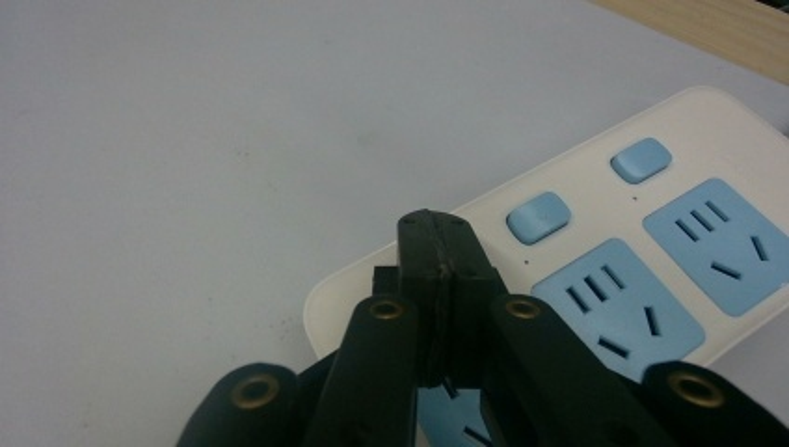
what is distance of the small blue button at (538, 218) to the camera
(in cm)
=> 12 cm
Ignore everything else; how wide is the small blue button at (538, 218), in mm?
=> 12 mm
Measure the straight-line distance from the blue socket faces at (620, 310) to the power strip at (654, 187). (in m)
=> 0.04 m
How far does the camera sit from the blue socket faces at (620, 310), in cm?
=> 11 cm
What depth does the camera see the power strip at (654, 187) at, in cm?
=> 12 cm
